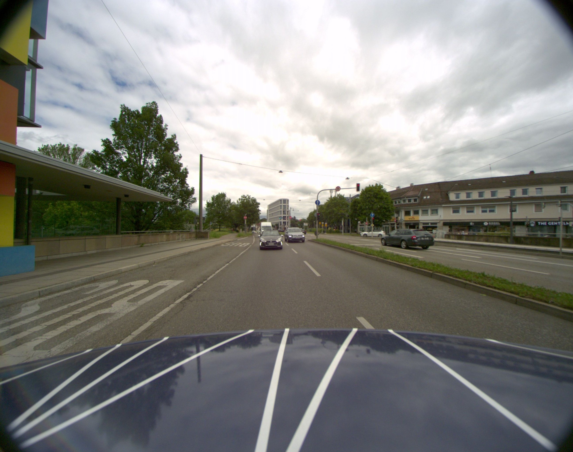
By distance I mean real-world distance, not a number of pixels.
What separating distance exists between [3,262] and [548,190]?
198 ft

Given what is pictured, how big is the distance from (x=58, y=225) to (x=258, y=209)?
2992 centimetres

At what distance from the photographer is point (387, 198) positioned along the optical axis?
4227 centimetres

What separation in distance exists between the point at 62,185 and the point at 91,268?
12.2 ft

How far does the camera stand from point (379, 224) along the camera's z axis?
142ft

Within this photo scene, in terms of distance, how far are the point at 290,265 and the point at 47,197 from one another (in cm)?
1438

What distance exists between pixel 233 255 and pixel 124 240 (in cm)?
675

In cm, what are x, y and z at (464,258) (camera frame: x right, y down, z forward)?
(998, 171, 1138)

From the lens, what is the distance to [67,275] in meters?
6.22

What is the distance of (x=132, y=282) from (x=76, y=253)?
6.09m

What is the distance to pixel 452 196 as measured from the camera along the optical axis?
40.8 meters

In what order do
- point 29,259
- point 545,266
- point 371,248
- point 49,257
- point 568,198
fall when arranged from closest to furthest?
point 29,259, point 49,257, point 545,266, point 371,248, point 568,198

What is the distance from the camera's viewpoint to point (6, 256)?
5.50 metres

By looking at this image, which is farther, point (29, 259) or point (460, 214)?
point (460, 214)

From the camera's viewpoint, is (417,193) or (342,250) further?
(417,193)

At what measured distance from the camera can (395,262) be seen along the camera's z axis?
8.30 metres

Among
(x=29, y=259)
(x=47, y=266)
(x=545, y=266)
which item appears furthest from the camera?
(x=545, y=266)

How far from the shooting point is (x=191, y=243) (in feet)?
61.5

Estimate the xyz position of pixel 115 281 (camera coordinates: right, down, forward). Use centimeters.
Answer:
(-537, 167, 627)

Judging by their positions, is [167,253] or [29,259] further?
[167,253]

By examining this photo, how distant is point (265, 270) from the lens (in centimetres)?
810

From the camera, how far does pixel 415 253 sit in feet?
44.9

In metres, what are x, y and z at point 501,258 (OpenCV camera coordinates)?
(12.32, 1.76, 11.60)
